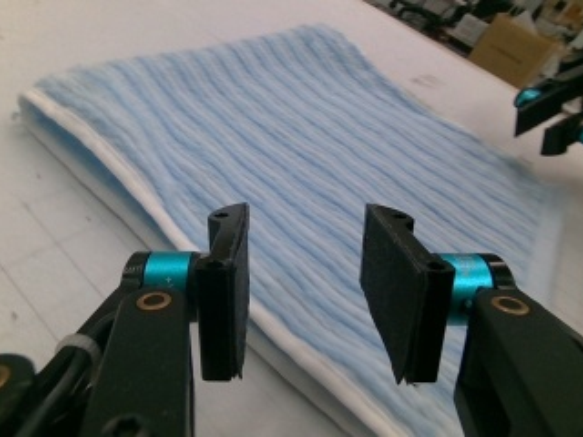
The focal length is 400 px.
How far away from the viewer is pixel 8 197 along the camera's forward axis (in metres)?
0.151

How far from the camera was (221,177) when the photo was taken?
202 millimetres

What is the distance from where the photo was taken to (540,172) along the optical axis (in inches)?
13.88

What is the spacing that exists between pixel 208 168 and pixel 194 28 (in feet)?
0.587

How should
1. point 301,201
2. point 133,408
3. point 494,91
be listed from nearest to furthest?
point 133,408 < point 301,201 < point 494,91

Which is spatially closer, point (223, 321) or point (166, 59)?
point (223, 321)

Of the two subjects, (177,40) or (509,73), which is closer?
(177,40)

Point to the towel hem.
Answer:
[155, 213]

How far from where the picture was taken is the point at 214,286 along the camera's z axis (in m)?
0.073

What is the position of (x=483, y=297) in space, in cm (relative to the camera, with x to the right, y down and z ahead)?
(3.4, 1.4, 7.3)

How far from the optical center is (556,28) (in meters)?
3.509

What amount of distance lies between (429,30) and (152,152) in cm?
367.6

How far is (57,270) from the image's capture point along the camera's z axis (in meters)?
0.138

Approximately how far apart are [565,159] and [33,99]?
445 millimetres

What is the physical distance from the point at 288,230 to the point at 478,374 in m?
0.128

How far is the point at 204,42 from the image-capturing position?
30.7 cm

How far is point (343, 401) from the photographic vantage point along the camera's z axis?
14.1cm

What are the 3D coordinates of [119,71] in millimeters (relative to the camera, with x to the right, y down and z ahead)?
(-98, -84, 219)
